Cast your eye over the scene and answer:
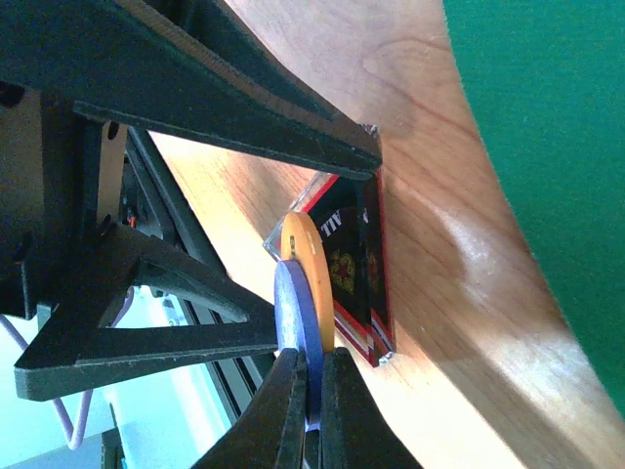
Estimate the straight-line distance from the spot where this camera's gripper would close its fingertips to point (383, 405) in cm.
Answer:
3.9

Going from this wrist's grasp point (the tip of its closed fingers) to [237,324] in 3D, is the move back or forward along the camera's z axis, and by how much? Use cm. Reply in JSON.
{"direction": "forward", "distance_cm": 3.7}

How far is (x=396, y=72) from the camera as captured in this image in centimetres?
10.3

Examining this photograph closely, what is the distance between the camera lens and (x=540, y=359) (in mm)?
80

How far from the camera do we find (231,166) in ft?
0.622

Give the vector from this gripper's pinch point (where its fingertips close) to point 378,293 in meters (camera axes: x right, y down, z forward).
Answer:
(0.018, -0.015, 0.017)

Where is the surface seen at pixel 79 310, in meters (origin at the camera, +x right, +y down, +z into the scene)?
(-0.072, 0.024, 0.118)

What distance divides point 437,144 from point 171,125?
2.47 inches

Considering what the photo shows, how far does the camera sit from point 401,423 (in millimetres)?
114

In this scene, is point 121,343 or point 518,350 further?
point 121,343

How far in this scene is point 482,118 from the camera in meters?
0.082

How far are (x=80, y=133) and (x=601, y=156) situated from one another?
0.418 ft

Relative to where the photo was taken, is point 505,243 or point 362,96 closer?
point 505,243

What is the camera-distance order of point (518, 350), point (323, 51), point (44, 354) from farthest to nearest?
point (323, 51) > point (44, 354) > point (518, 350)

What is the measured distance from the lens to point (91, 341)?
0.365 ft

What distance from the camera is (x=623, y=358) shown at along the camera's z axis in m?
0.066

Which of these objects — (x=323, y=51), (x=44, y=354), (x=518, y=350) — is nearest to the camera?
(x=518, y=350)

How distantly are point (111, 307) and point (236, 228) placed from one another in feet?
0.252

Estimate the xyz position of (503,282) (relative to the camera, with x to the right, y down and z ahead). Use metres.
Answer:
(0.043, 0.011, 0.085)

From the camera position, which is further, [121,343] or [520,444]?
[121,343]

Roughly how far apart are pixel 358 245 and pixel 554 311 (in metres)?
0.054

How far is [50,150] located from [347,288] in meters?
0.092

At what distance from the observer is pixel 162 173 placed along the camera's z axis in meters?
0.290

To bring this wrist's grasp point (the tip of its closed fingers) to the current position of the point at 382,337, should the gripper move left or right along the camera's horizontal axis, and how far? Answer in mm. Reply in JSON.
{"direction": "right", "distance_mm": 19}

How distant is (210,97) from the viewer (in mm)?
68

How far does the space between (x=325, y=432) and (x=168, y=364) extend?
3.00 inches

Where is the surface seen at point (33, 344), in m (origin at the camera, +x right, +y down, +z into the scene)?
(-0.078, 0.031, 0.106)
